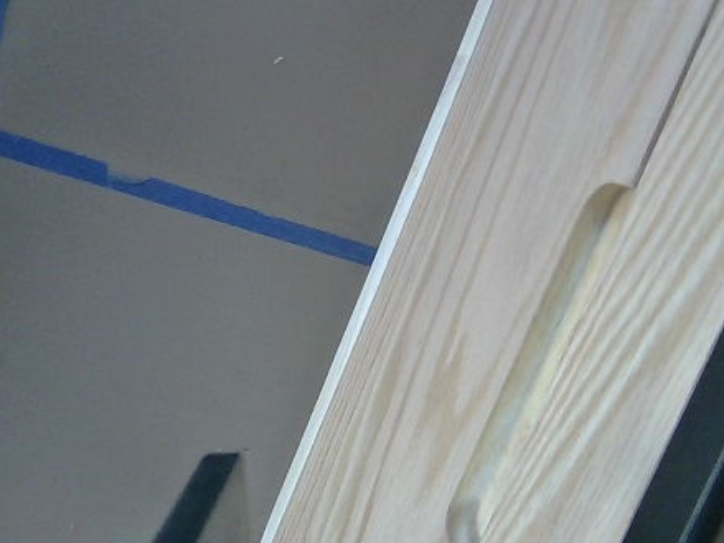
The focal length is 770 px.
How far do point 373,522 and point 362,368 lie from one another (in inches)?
2.94

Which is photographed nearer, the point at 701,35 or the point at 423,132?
the point at 701,35

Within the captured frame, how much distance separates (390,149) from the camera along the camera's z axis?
0.361 m

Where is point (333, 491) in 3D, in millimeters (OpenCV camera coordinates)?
(-12, 95, 335)

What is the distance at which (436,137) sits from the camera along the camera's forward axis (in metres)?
0.352

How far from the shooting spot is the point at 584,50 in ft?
0.848

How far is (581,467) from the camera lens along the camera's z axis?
19.8 cm

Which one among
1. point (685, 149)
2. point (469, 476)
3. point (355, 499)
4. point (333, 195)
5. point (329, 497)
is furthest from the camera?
point (333, 195)

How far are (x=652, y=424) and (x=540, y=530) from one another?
47 millimetres

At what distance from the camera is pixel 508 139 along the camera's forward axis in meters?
0.289

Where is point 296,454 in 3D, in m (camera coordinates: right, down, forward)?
(-0.033, 0.091, 0.385)

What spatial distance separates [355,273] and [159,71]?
0.124m

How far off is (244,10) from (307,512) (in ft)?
0.724

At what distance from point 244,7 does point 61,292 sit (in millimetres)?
142

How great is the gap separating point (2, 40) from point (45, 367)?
0.440 ft

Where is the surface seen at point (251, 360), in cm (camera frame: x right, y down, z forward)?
(-5.2, 4.2, 36.8)

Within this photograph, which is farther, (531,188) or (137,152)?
(137,152)

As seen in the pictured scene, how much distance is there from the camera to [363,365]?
13.60 inches

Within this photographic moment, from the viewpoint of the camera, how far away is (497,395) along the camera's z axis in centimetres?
24.3

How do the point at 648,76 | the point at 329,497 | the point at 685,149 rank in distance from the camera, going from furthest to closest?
1. the point at 329,497
2. the point at 648,76
3. the point at 685,149

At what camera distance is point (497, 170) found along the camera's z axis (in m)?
0.289

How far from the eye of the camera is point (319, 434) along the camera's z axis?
36.7 centimetres

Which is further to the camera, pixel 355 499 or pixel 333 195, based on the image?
pixel 333 195
